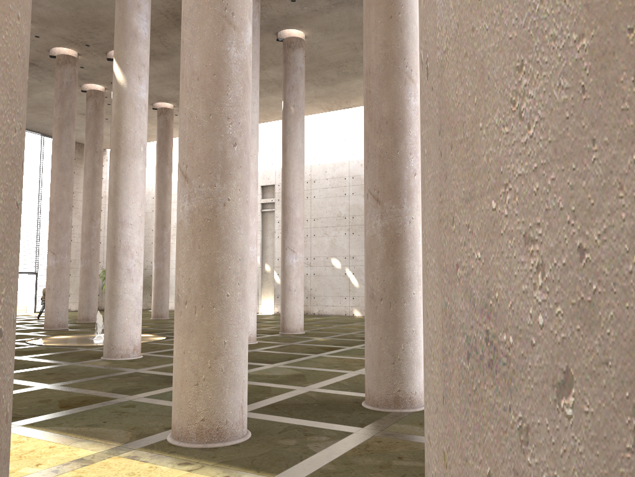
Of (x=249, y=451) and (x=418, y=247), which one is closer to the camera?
(x=249, y=451)

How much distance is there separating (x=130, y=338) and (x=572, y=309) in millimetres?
12154

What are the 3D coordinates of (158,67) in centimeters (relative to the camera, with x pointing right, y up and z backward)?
(-652, 701, -2255)

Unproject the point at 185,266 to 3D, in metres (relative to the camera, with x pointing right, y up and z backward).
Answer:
(-1.39, -0.29, -5.76)

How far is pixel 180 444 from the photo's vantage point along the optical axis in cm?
556

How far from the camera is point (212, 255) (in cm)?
571

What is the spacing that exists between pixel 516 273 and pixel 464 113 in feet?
1.24

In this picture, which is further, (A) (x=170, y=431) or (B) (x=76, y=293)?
(B) (x=76, y=293)

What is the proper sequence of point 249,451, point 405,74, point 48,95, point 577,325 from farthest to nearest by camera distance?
point 48,95 → point 405,74 → point 249,451 → point 577,325

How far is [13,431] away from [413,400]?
475cm

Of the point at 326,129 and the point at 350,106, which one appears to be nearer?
the point at 350,106

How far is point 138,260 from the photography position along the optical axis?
487 inches

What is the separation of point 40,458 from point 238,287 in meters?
2.43

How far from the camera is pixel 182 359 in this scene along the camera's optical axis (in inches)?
224

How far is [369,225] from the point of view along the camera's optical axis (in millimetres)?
7499

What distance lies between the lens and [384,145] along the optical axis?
7.43m

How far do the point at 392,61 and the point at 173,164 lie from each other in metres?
29.9

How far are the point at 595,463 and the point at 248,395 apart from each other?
7.53 m

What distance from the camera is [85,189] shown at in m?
24.2

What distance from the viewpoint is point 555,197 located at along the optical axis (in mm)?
1070

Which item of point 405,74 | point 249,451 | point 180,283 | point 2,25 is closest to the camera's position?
point 2,25

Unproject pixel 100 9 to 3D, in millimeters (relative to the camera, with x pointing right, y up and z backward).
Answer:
(-7050, 7412, -17837)

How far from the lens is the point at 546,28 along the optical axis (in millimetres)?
1103
